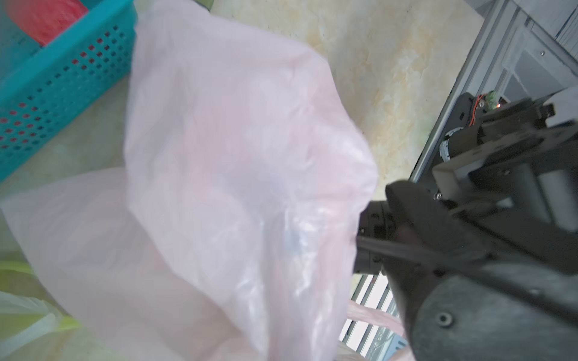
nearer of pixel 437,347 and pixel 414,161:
pixel 437,347
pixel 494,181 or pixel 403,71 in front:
pixel 494,181
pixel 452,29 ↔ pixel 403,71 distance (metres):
0.14
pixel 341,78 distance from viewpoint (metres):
0.34
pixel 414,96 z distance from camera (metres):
0.36
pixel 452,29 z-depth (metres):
0.38
